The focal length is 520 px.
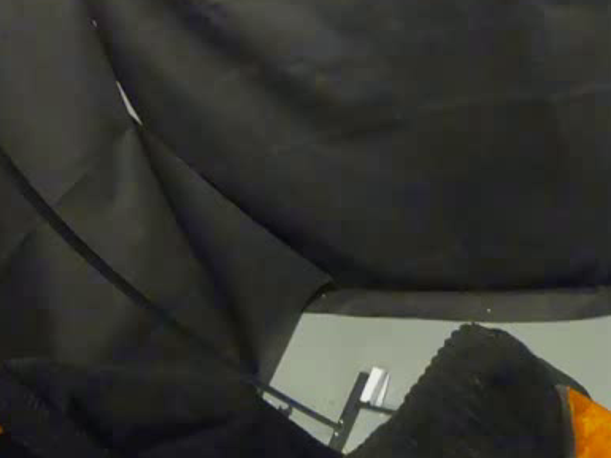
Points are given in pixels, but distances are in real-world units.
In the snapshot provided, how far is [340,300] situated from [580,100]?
71.6 cm

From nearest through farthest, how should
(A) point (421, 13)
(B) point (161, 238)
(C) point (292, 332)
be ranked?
(A) point (421, 13), (B) point (161, 238), (C) point (292, 332)

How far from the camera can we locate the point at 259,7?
825 mm

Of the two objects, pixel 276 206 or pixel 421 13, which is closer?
pixel 421 13

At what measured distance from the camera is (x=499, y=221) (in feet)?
3.134

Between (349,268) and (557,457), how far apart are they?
1046 mm

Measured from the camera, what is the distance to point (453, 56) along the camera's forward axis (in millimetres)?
764

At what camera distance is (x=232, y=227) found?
3.419ft

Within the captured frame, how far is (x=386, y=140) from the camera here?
89.4 cm

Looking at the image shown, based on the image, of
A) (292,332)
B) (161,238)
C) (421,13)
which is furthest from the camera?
(292,332)

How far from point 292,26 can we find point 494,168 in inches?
18.44

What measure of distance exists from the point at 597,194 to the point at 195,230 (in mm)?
785

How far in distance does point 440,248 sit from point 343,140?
0.333m

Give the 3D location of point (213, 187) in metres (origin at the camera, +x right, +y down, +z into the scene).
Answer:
(-0.201, -0.090, 1.074)

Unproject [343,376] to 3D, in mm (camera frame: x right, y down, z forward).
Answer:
(55, 327, 985)

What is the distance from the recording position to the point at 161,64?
94.8 cm

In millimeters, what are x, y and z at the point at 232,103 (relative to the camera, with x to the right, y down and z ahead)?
(-152, -254, 943)

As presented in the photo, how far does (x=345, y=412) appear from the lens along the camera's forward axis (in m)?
0.885

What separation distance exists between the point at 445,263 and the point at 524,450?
1.001 m

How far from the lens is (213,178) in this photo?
1.061 metres

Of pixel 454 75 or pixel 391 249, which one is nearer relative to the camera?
pixel 454 75

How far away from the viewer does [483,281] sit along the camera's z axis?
1073mm
